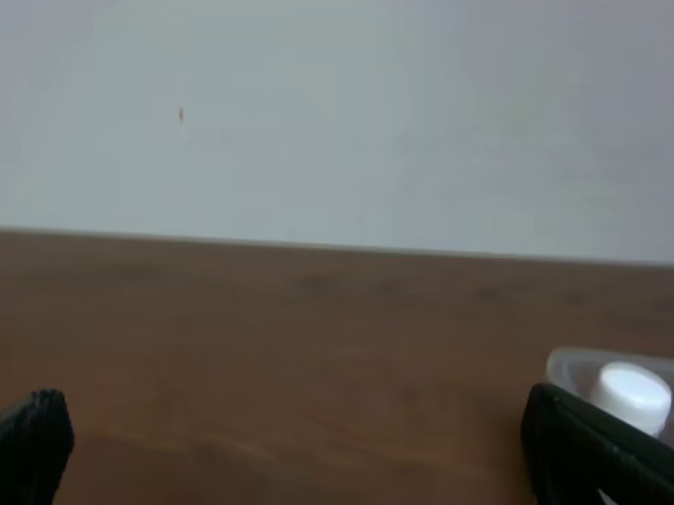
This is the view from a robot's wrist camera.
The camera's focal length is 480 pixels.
Input: How much reach is still needed along the approach axis to get level with the white cap at 629,392? A rough figure will do.
Output: Looks like 10 cm.
Input: Which direction, left or right, aligns the end effector with the white cap at 629,392?
Output: My answer: right.
